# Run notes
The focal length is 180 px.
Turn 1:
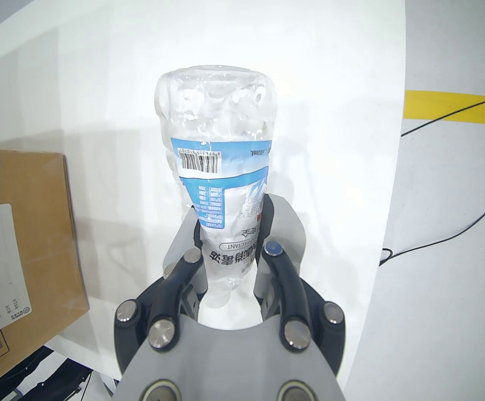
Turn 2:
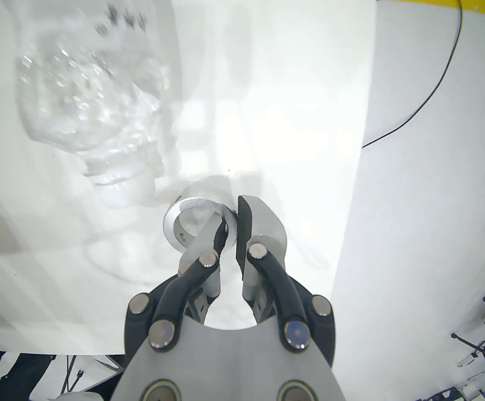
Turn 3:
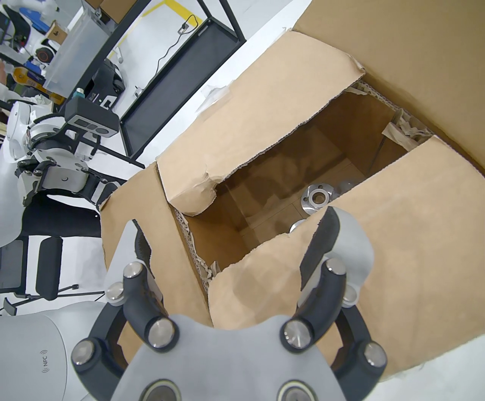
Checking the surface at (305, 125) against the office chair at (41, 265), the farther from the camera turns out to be the office chair at (41, 265).
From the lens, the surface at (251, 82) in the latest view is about 207 mm away.
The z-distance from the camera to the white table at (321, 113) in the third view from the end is 153 mm.
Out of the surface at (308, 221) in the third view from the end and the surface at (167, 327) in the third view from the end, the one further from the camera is the surface at (308, 221) in the third view from the end.
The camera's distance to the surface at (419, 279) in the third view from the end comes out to 654 mm.
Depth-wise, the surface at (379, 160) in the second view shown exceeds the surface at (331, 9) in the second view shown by 624 mm.
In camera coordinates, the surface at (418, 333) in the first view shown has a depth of 683 mm.
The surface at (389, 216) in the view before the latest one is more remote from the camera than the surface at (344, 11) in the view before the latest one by 745 mm.
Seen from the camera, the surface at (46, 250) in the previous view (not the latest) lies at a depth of 150 mm.
